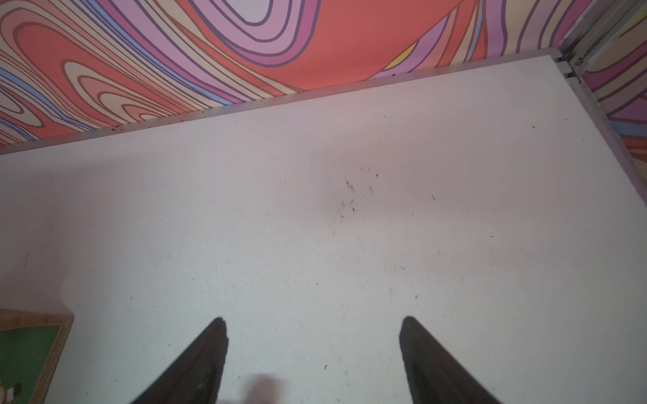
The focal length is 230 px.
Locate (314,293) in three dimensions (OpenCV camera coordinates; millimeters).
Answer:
(1, 99, 262)

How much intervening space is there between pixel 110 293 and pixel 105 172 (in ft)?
0.662

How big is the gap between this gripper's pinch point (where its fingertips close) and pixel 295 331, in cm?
17.7

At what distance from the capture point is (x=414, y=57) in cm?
34.1

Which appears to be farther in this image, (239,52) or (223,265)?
(239,52)

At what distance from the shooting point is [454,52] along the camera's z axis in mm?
338

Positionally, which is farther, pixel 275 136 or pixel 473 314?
pixel 275 136

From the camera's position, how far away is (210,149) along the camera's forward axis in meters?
0.374

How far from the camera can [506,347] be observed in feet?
0.718

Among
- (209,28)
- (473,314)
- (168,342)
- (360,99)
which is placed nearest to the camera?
(473,314)

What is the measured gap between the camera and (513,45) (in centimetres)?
32.8

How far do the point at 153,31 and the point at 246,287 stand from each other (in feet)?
1.126

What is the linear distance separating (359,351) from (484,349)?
12.1cm

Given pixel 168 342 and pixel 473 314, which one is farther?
pixel 168 342

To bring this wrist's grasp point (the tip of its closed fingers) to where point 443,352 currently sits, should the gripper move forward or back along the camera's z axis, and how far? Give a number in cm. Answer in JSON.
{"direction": "back", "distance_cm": 2.1}

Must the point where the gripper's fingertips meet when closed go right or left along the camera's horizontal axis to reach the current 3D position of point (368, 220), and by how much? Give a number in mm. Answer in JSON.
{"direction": "right", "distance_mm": 68}

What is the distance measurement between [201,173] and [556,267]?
0.460 m

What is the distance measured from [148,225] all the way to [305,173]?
0.242 meters

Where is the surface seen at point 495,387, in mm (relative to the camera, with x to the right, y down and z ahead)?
(169, 160, 209)

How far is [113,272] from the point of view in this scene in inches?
12.35

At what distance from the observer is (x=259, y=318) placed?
0.260m

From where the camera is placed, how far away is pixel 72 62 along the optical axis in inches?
13.46

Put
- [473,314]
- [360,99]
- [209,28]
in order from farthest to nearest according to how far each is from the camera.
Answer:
1. [360,99]
2. [209,28]
3. [473,314]

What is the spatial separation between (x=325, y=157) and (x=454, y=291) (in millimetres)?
221

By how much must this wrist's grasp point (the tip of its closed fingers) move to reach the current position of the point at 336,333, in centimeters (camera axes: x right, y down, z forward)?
(2.4, 8.2, 14.8)

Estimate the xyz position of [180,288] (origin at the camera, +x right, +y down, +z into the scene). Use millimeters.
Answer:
(-171, 103, 290)

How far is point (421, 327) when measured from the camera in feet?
0.278
